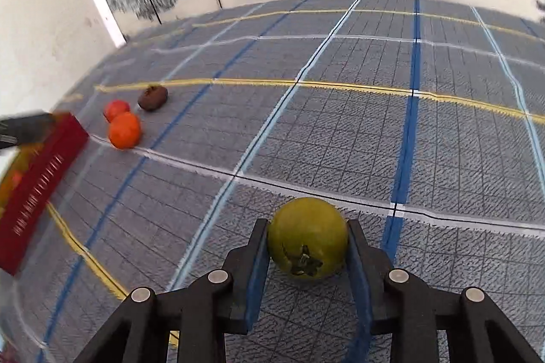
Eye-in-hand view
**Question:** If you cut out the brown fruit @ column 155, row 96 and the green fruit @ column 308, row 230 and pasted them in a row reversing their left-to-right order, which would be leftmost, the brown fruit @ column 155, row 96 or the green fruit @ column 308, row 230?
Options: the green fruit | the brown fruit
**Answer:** the green fruit

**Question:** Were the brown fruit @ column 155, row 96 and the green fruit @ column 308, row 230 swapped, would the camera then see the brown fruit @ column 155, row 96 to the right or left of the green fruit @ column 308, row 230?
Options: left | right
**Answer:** right

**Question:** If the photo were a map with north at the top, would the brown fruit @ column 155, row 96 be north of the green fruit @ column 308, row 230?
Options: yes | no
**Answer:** yes

